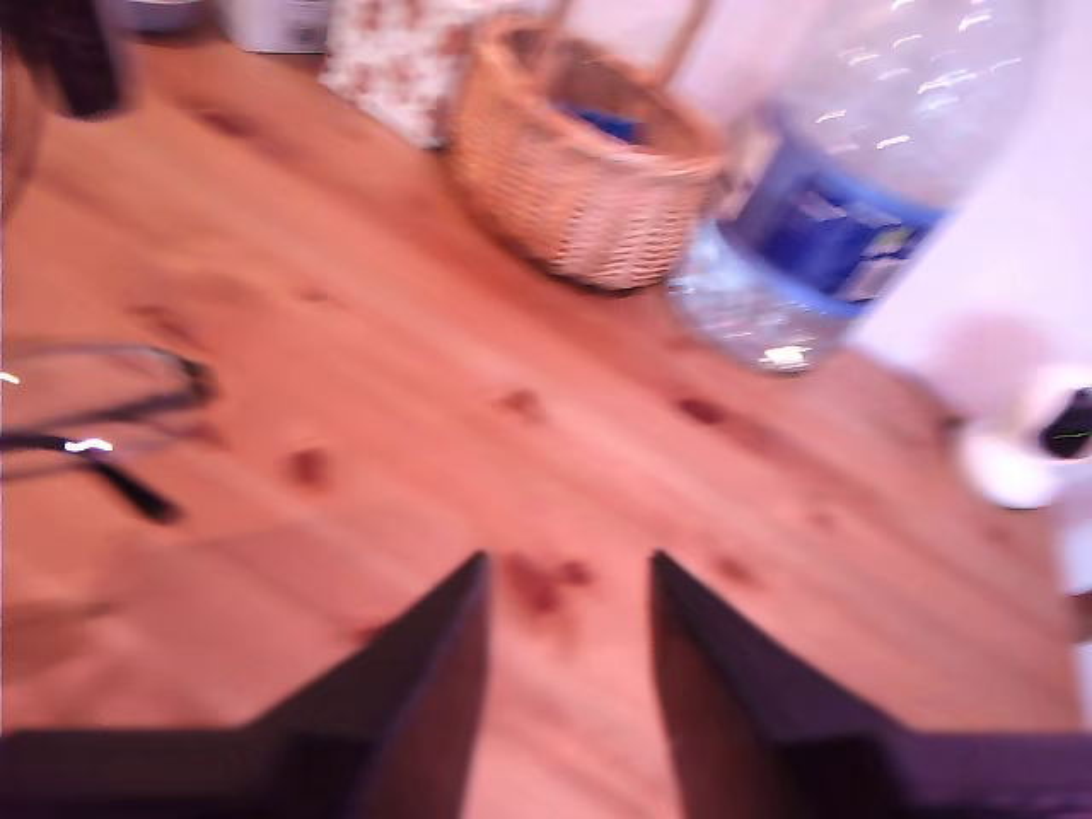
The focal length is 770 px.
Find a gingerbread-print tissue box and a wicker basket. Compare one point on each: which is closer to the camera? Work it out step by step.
Gingerbread-print tissue box: at (396, 52), depth ≈ 64.2 cm
Wicker basket: at (604, 209), depth ≈ 56.6 cm
Comparison: 56.6 < 64.2
Closer to the camera: wicker basket
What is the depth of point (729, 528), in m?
0.502
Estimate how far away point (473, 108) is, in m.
0.595
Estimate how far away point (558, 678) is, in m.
0.381
